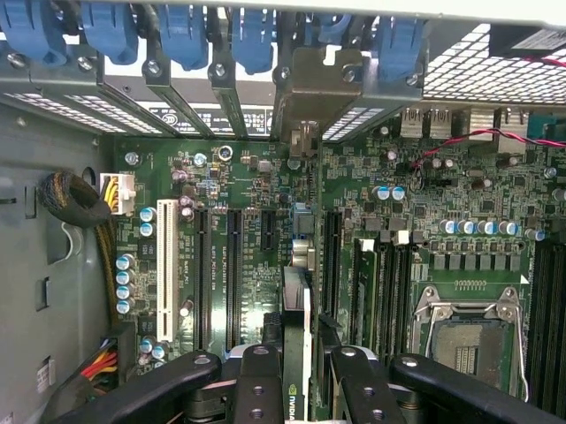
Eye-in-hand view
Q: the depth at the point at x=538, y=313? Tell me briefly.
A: Close to 0.234 metres.
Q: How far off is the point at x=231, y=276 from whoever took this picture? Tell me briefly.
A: 0.221 metres, roughly.
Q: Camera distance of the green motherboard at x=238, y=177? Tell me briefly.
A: Estimated at 0.218 metres.
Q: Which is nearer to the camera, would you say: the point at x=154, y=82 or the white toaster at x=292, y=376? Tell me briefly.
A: I can't tell, because I don't see any white toaster.
